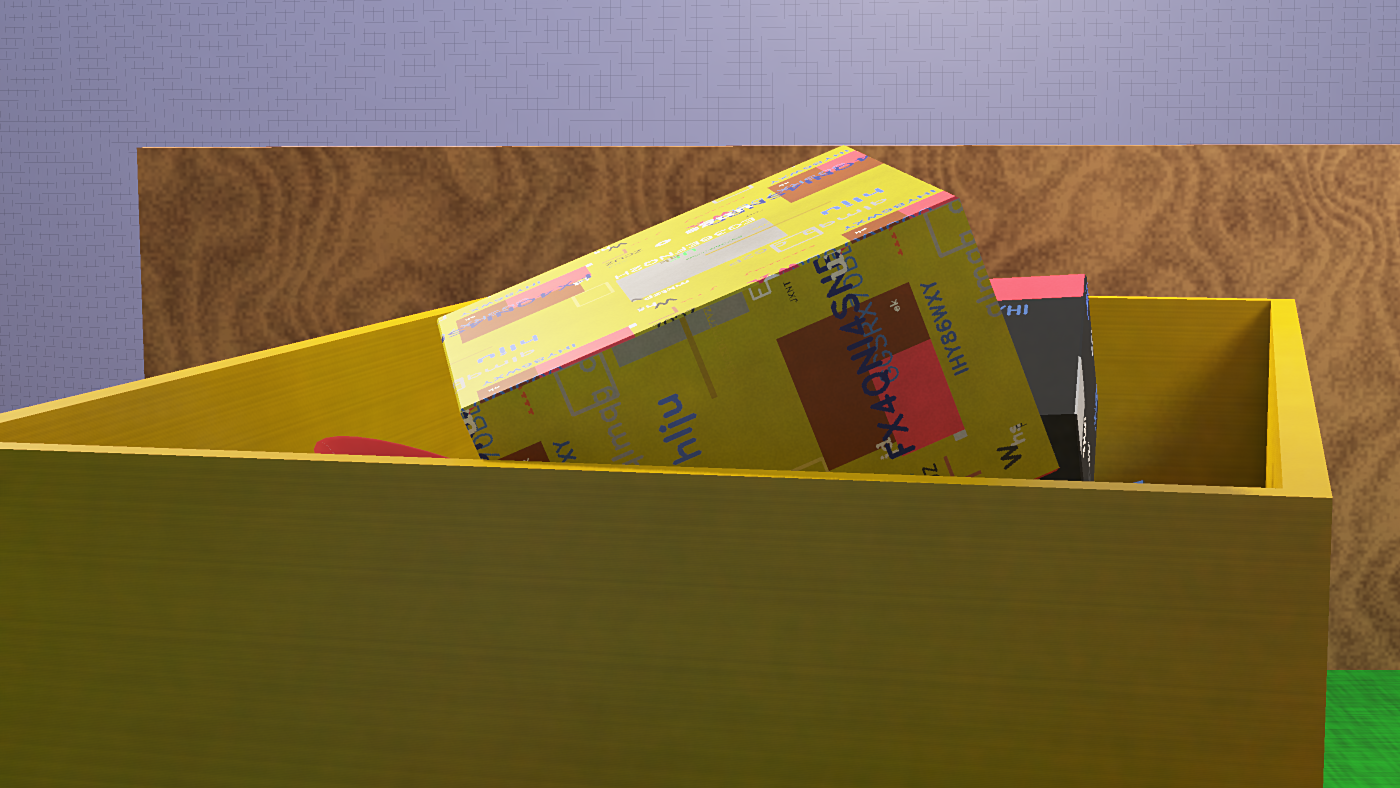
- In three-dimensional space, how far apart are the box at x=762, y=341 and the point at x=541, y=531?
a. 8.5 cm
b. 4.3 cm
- a.
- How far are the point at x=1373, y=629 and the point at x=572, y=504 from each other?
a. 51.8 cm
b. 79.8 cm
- b.
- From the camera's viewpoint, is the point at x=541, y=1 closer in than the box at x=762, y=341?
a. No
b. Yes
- a.
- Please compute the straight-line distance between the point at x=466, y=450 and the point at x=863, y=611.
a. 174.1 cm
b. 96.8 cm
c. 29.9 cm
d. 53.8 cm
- d.
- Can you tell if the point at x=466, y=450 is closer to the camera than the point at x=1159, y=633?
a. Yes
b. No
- b.
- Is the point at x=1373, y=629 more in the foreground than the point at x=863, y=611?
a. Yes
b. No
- b.
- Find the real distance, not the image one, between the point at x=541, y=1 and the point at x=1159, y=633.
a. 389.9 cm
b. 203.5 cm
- a.
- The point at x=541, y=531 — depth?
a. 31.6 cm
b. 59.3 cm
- b.
